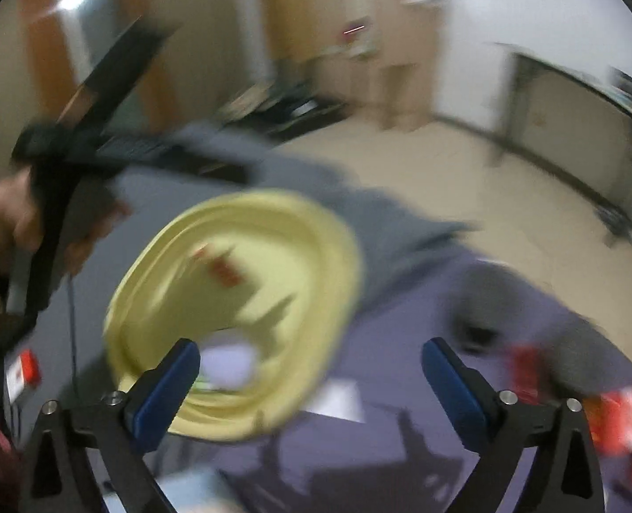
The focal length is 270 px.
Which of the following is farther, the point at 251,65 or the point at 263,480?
the point at 251,65

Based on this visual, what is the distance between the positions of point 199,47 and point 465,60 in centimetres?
179.4

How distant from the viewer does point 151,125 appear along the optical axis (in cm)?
159.5

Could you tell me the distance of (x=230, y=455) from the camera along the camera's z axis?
0.200 metres

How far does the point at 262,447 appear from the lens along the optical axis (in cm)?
20.5

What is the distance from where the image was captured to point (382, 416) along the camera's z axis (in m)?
0.215

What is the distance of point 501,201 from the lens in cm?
112.2

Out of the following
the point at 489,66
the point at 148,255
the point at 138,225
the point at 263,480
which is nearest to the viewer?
the point at 263,480

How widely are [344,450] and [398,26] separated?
5.500ft

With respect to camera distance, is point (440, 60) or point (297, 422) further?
point (440, 60)

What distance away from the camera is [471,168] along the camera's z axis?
1332 millimetres

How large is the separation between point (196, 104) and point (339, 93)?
3.418 feet

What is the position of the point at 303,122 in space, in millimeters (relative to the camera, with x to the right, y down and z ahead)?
(-76, -836, 1588)

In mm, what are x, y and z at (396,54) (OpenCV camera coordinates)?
(426, -1056, 1117)

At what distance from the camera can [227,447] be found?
0.206m

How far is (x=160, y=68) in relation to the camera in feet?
4.203

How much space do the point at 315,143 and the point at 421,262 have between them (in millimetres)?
1417

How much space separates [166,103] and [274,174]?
1.638 m

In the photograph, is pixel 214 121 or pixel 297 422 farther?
pixel 214 121

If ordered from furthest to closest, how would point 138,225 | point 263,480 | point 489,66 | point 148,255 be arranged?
point 489,66 > point 138,225 > point 148,255 > point 263,480

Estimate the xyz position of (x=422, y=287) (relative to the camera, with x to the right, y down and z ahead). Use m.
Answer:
(0.124, 0.036, 0.306)

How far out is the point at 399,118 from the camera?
5.124 feet

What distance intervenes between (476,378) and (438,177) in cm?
138.4
